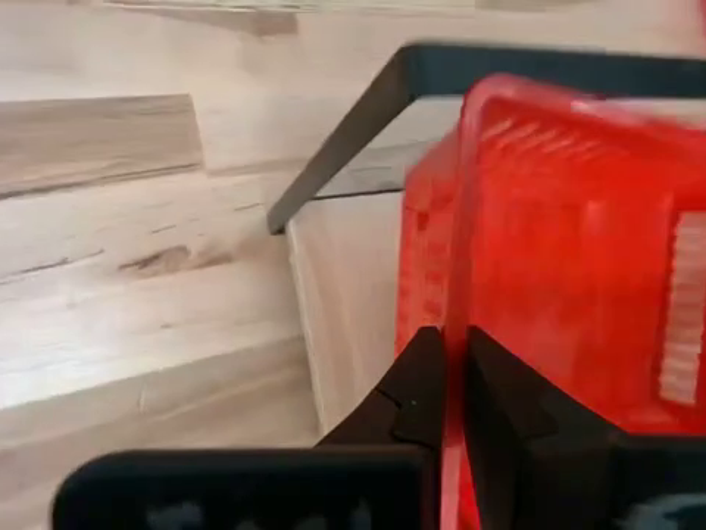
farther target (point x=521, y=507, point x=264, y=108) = point x=264, y=108
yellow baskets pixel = not in view
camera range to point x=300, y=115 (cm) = 27.2
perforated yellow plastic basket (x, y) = perforated yellow plastic basket not visible
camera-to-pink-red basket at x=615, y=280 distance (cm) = 16.7
